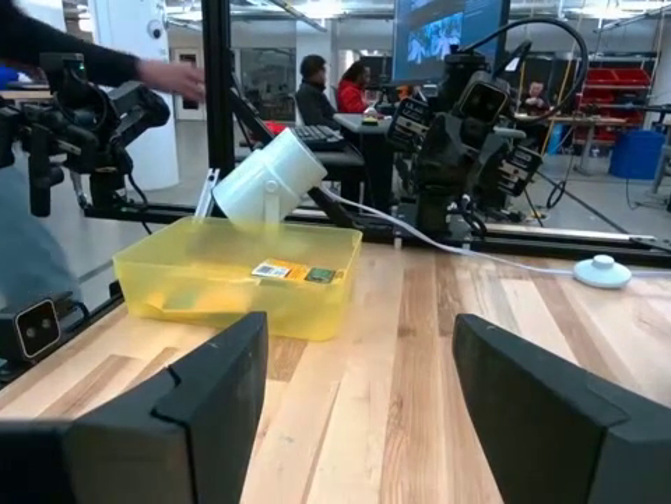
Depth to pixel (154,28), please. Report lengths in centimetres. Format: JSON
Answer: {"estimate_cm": 389.2}
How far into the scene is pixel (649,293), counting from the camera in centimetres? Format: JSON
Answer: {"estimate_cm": 61.4}
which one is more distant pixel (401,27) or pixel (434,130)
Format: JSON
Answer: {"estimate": "pixel (401,27)"}
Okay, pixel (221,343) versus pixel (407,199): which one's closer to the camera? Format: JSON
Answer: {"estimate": "pixel (221,343)"}
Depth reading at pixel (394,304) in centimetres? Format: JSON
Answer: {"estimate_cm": 54.7}
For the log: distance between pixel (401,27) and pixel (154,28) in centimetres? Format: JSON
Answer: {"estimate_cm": 325.2}
